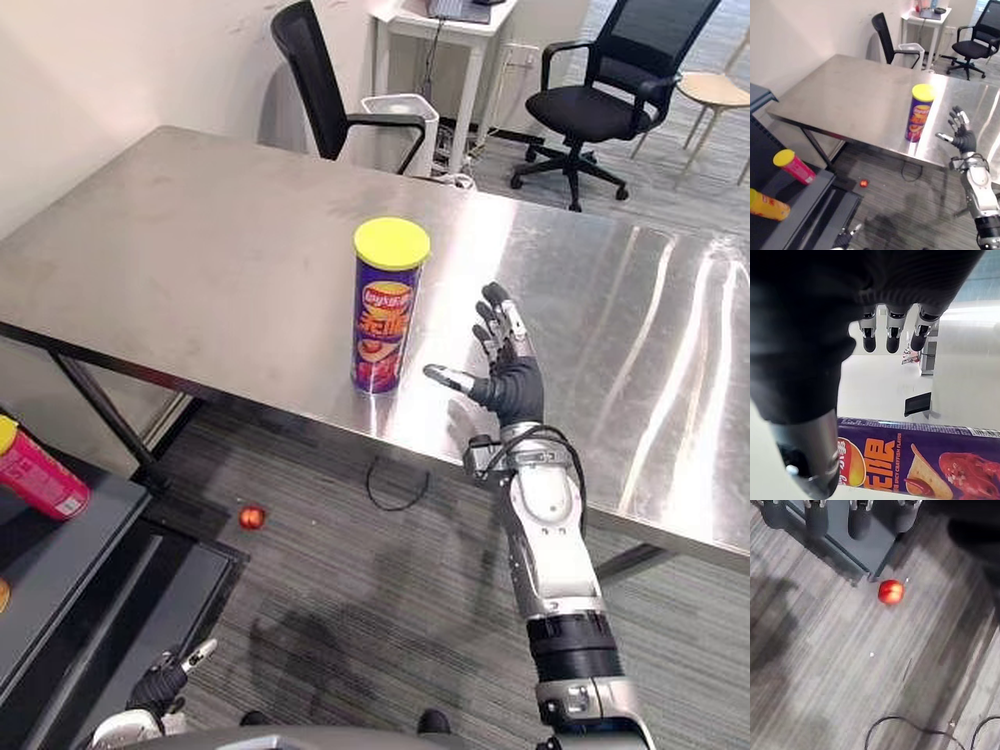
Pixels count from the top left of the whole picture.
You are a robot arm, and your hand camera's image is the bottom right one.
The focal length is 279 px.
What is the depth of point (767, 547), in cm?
63.9
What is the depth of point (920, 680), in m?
0.810
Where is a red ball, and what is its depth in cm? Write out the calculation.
Position in the image: (890, 591)
Opposite edges: (878, 592), (904, 592)
Apparent size = 904 - 878 = 26 px
True size ≈ 6.6 cm
Distance from the camera = focal length × true size / apparent size = 279 × 6.6 / 26 = 70.8 cm
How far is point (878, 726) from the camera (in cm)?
75.1
